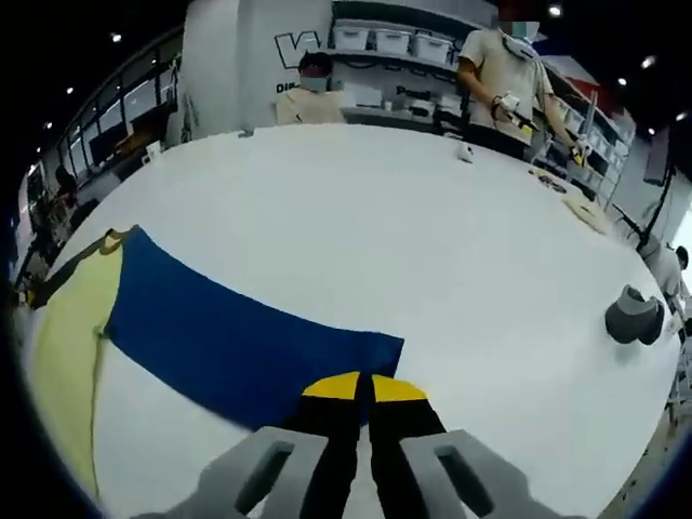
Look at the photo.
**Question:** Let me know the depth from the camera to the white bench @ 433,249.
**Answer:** 27.2 centimetres

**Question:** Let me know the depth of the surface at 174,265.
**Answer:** 22.0 centimetres

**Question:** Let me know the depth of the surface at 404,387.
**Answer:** 9.3 centimetres

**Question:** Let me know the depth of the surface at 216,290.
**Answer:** 20.3 centimetres

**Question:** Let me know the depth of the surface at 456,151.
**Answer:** 65.8 centimetres

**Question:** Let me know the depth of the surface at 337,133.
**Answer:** 68.0 centimetres

